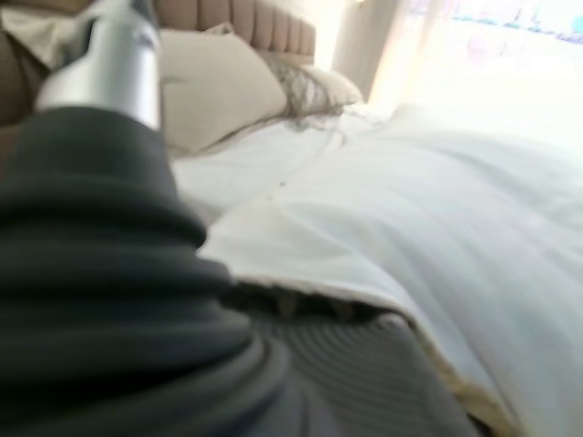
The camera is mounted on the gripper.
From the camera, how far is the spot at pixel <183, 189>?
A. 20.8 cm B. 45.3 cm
B. 45.3 cm
